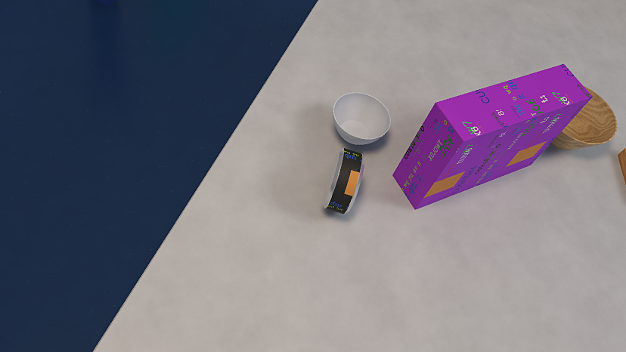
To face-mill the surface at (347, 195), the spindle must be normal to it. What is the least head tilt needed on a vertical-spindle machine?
~59 deg.
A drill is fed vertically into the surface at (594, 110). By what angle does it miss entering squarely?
~63 deg.
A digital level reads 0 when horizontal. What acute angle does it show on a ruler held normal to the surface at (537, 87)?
~90 deg.
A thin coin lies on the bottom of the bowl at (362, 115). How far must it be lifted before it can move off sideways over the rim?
~4 cm.
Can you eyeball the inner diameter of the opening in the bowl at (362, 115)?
~8 cm.
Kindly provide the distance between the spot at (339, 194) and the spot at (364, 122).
~19 cm.
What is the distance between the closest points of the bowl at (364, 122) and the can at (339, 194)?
~3 cm.
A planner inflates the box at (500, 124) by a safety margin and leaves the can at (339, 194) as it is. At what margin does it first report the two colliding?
~6 cm.
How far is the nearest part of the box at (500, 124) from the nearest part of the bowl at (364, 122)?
~4 cm.
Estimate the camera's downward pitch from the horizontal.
~54 deg.
